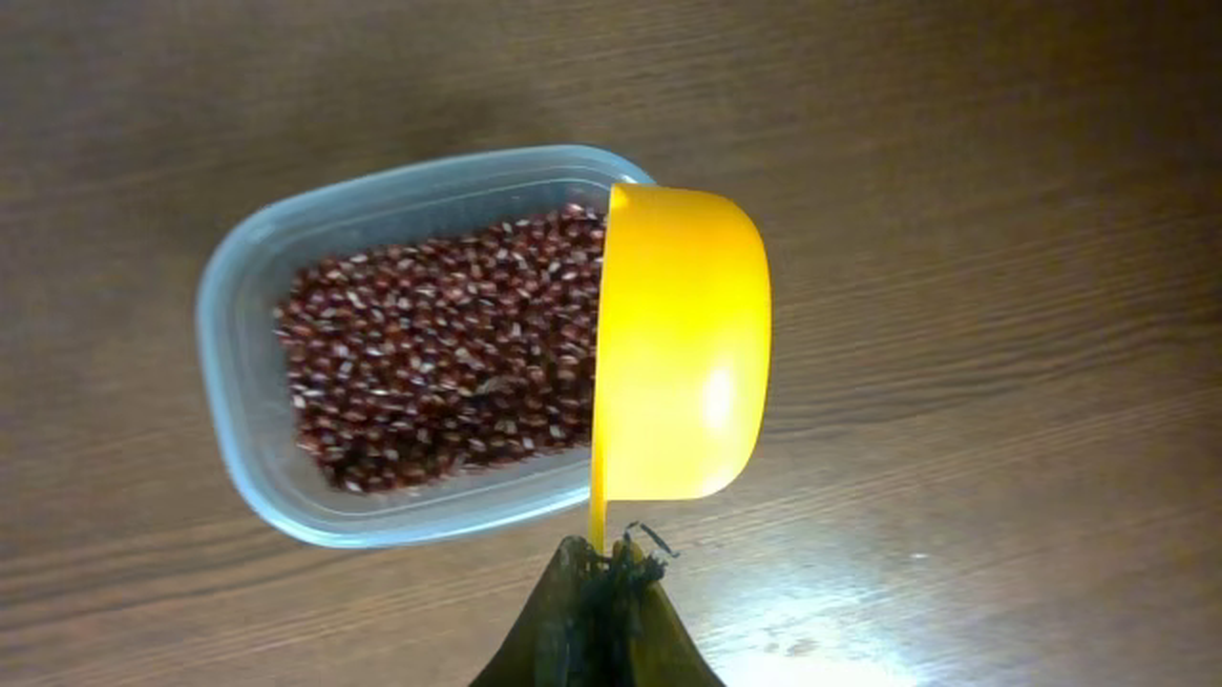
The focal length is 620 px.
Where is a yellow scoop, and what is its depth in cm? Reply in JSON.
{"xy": [684, 306], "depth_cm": 10.3}
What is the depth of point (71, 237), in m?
0.259
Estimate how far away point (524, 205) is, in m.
0.228
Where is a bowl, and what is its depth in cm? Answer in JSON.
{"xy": [422, 201], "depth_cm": 21.0}
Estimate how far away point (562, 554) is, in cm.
8.5
